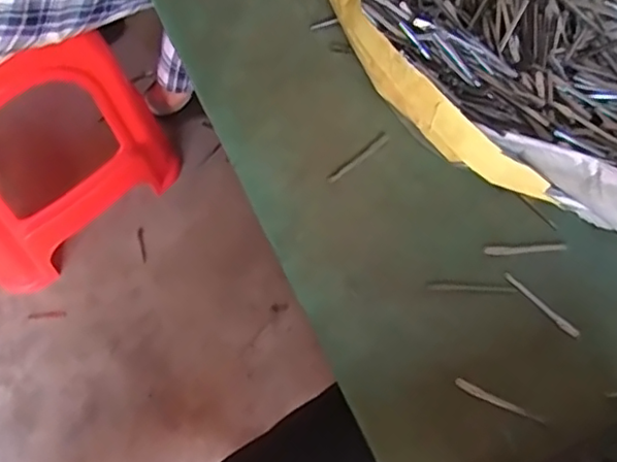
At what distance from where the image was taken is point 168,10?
612mm

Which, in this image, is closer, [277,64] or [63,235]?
[277,64]

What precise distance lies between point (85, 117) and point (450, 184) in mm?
868

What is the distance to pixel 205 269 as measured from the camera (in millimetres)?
1103

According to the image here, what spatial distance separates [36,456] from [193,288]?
0.36 meters

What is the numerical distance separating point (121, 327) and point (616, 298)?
0.84 m

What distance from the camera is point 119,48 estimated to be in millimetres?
1332

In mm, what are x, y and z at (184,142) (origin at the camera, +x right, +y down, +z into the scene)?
(-248, -176, 1238)

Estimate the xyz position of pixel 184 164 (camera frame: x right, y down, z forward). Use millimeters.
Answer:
(-238, -127, 1187)

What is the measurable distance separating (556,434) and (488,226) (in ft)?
0.54

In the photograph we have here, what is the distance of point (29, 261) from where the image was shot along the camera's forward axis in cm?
103.7

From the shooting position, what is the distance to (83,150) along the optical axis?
122.6 centimetres

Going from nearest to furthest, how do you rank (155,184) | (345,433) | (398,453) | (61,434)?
1. (398,453)
2. (345,433)
3. (61,434)
4. (155,184)

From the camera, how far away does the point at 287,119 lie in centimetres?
55.7

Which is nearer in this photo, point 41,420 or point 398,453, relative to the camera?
point 398,453

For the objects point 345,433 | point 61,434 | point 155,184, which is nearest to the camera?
point 345,433

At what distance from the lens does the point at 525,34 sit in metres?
0.56

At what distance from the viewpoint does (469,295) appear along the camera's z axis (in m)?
0.48

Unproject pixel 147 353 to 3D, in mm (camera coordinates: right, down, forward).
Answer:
(-276, 209, 1059)

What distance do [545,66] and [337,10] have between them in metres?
0.19

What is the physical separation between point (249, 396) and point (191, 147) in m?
0.48

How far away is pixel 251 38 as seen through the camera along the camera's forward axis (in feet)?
1.97
